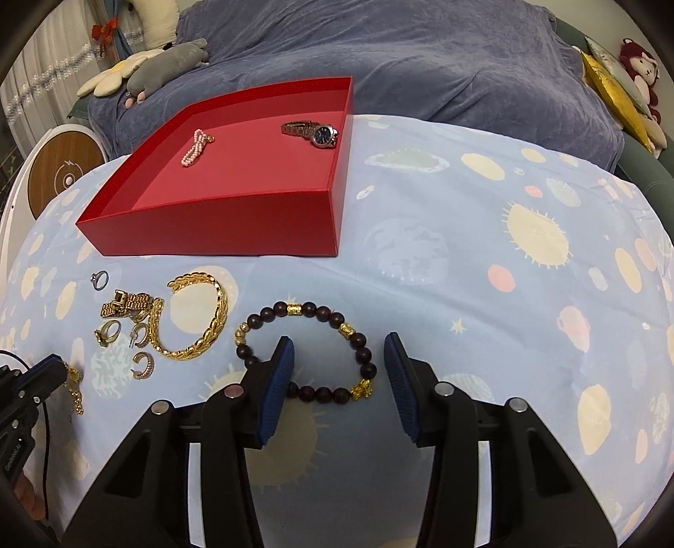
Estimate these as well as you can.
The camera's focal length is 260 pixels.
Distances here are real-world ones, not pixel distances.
A straight line from the spot at <356, 358> to the spot at <172, 202> would be 5 inches long.
distance from the spot at <179, 100> to the spot at <231, 106> is roughly 26 inches
The photo places the spot at <231, 106> at a depth of 11 inches.
The spot at <453, 149> has a depth from the camera of 9 inches.
